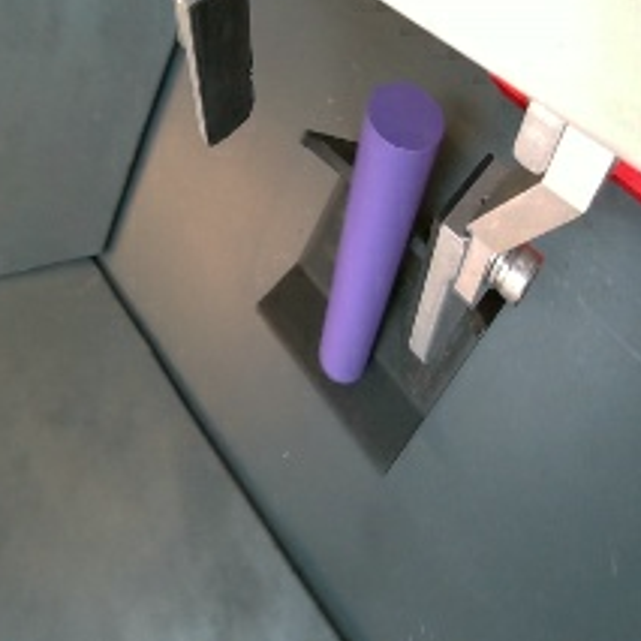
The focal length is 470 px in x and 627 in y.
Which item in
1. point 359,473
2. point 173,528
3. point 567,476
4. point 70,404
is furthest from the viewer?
point 70,404

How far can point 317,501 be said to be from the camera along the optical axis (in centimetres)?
36.6

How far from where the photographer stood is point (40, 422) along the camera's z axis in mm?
397

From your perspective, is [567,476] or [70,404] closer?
[567,476]

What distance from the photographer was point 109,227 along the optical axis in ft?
1.410

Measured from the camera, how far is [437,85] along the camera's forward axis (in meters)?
0.286

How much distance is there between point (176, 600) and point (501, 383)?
0.879ft

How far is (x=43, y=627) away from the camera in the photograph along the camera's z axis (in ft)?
1.150

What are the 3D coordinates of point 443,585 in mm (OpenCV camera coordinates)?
(83, 135, 326)

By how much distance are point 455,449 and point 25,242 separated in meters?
0.399

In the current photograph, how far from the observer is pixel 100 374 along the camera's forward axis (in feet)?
1.355

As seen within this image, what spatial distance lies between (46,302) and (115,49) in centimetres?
19.3

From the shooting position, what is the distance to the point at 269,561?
374 mm

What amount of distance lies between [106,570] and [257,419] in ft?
0.484

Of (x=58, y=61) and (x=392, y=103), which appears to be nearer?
(x=392, y=103)

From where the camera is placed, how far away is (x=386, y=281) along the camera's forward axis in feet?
0.787

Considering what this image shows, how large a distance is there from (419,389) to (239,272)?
15.7 centimetres

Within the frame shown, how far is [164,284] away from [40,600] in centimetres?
21.1

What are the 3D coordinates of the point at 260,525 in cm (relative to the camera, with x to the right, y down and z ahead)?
(-4.9, 12.4, 38.2)

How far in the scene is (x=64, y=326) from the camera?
1.398 feet

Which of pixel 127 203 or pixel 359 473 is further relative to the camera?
pixel 127 203

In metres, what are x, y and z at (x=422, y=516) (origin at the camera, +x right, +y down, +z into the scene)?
(0.069, 0.100, 0.327)

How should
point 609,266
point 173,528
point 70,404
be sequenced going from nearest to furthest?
point 609,266 → point 173,528 → point 70,404
